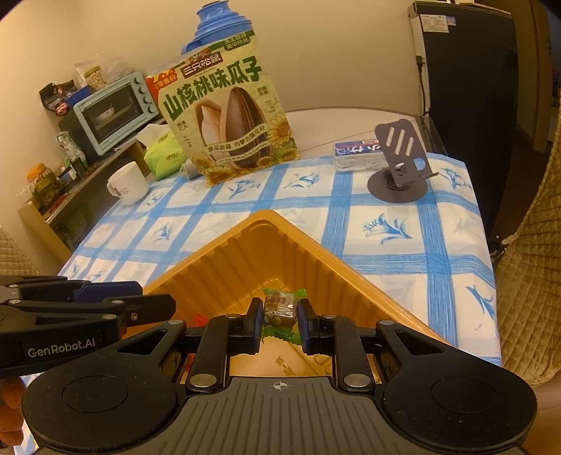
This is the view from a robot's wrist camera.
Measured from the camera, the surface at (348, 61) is 0.813 m away.
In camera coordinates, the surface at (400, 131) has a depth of 0.287 m.
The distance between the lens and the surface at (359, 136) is 0.485 m.
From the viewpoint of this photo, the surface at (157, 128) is 0.584 m away.
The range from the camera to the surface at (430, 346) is 0.069 m.
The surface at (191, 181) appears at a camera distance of 0.540 m.
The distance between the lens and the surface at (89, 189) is 1.186 m.
